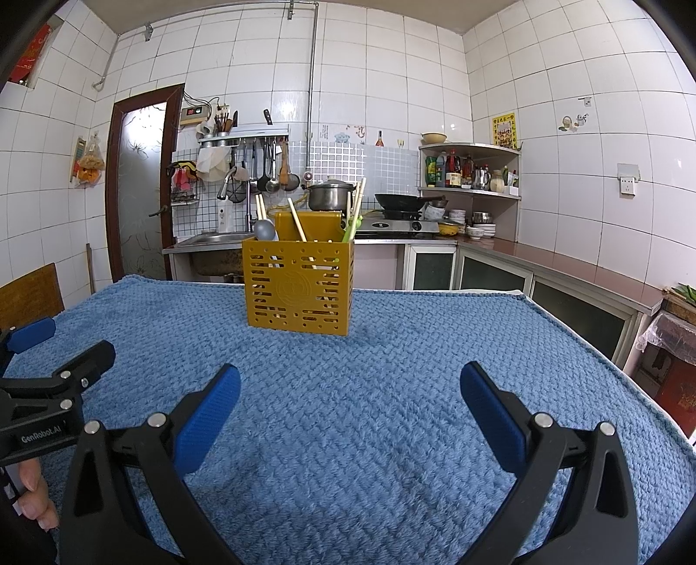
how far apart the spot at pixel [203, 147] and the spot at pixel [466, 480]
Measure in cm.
186 centimeters

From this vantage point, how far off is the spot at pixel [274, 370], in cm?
29 centimeters

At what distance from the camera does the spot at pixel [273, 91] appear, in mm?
1416 millimeters

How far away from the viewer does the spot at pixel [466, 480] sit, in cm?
15 centimeters

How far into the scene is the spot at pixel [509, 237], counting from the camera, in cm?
163 centimeters

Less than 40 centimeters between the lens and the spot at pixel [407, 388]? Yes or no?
yes

